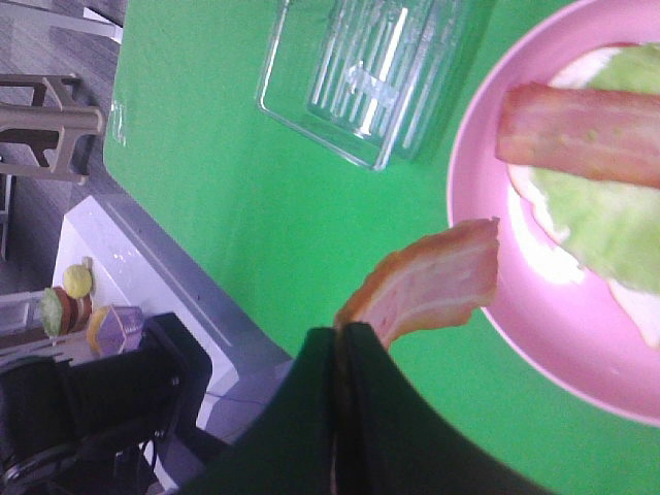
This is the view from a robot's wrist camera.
Pixel (x=480, y=155) sits 31.8cm from the camera.
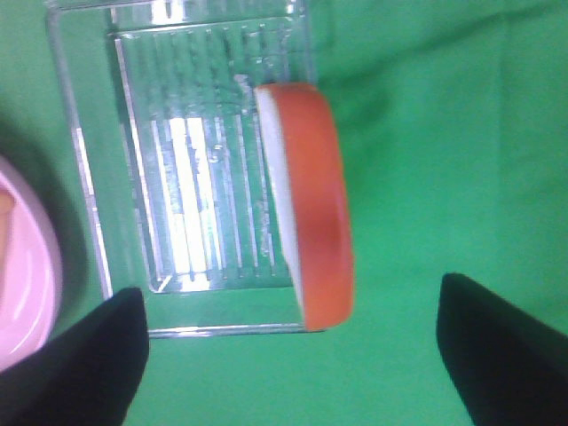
Pixel (x=558, y=305) sits 29.6cm from the camera.
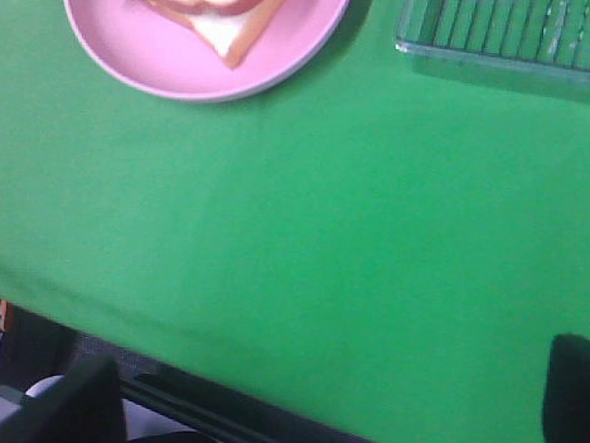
Pixel (x=567, y=211) sits 36.7cm from the camera.
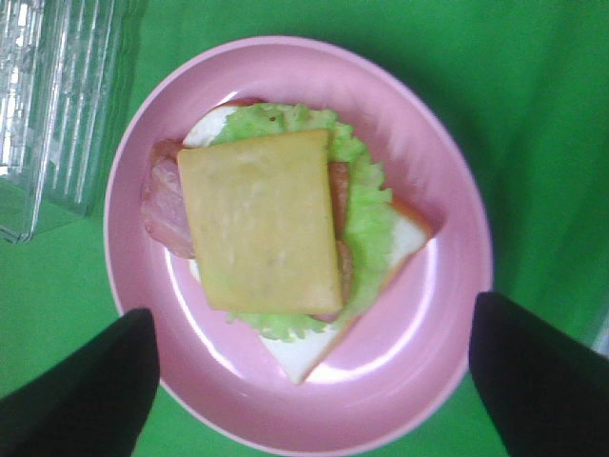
Pixel (x=480, y=382) sits 11.5cm from the camera.
